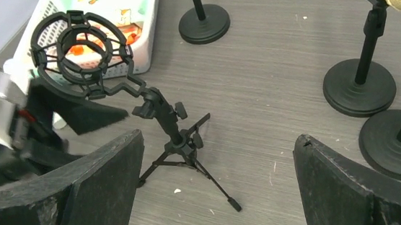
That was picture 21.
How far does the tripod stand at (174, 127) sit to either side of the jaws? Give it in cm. 5.7 cm to the left
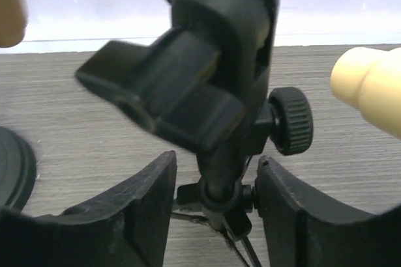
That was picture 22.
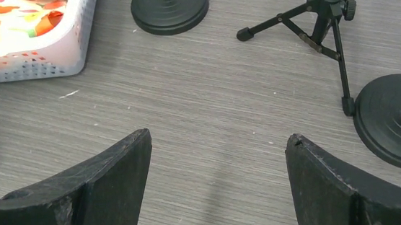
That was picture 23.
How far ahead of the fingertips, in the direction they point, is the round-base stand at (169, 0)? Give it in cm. Approx. 29.9 cm
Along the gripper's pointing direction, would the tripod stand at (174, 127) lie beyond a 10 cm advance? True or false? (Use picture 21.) True
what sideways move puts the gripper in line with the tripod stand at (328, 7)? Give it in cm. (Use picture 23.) 11.1 cm to the right
